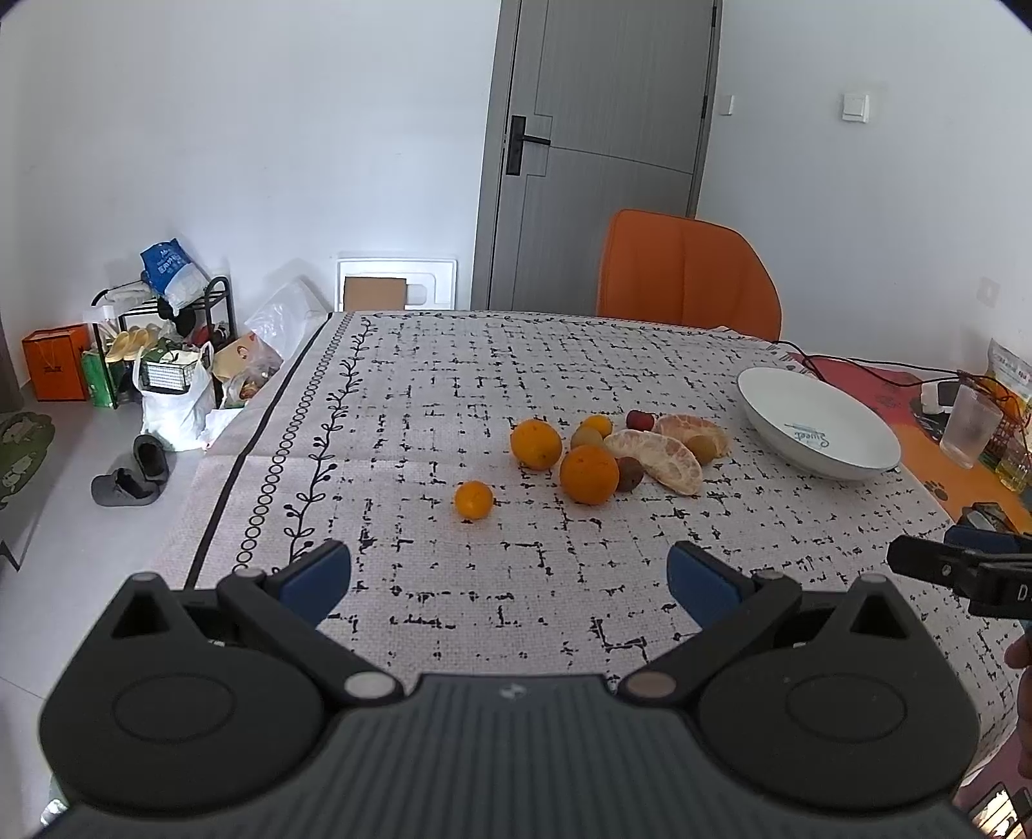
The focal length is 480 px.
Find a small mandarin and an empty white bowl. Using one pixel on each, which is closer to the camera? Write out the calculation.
Small mandarin: at (473, 499), depth ≈ 31.1 cm
Empty white bowl: at (818, 423), depth ≈ 48.4 cm
Compare the depths: 31.1 < 48.4
Closer: small mandarin
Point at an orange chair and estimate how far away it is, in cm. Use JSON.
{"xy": [687, 272], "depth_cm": 97.6}
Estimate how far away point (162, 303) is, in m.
1.488
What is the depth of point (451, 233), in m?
1.747
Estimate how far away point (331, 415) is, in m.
0.396
